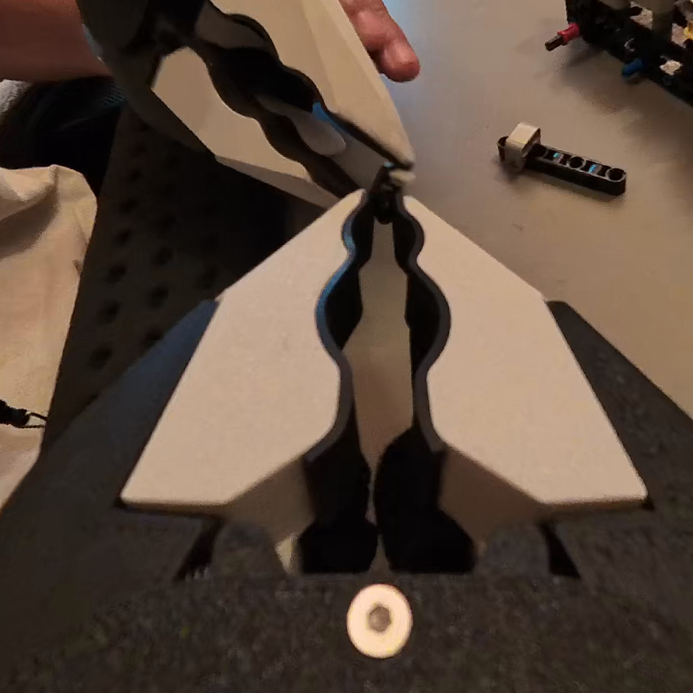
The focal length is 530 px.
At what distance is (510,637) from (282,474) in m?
0.031

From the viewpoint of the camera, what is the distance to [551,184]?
20.0cm

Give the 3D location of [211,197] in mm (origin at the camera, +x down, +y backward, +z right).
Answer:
(-72, -245, -62)

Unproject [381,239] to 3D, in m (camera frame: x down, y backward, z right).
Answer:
(-0.048, -0.222, 0.016)

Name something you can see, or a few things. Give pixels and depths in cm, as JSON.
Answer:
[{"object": "grey connector", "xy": [522, 146], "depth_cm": 19.5}]

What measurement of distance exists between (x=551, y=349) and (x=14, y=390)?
0.250 metres

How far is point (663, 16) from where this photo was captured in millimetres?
174

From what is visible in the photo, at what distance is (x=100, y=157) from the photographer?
43.8 centimetres

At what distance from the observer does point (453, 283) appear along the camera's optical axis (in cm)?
9.8

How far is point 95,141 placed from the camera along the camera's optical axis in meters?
0.424

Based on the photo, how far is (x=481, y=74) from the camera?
242mm

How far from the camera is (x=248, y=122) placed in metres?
0.168

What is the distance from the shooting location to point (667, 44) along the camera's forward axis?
17.9 centimetres
